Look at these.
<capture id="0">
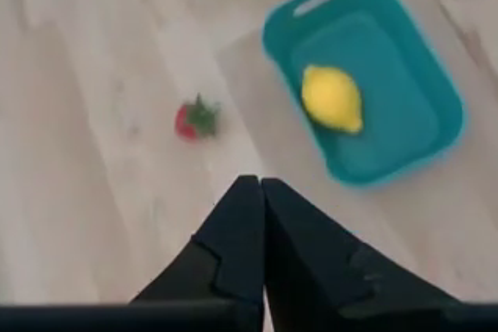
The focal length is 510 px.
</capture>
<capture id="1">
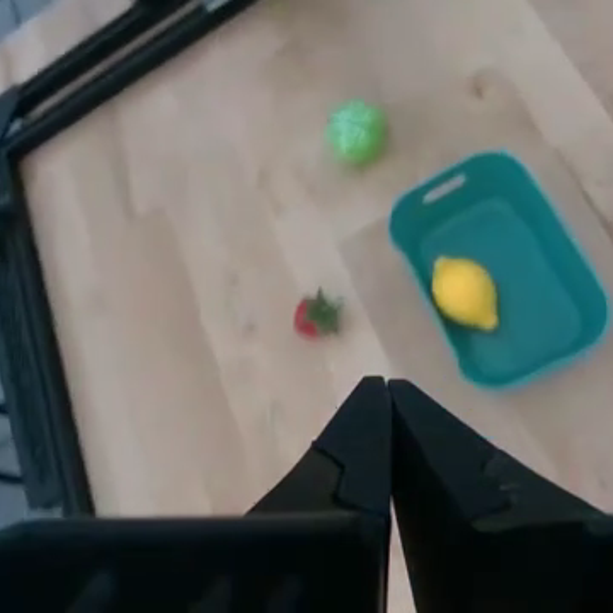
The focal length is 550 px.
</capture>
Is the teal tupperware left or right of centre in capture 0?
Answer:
right
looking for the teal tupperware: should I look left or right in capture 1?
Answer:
right
